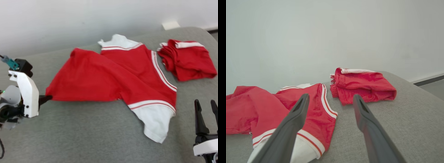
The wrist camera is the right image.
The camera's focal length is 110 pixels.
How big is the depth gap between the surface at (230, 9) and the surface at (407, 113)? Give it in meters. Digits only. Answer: 0.277
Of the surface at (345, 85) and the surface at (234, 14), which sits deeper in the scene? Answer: surface at (234, 14)
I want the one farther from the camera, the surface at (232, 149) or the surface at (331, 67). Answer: surface at (331, 67)
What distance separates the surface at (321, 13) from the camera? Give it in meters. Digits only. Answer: 0.577
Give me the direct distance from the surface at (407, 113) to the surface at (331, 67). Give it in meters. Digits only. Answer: 0.508
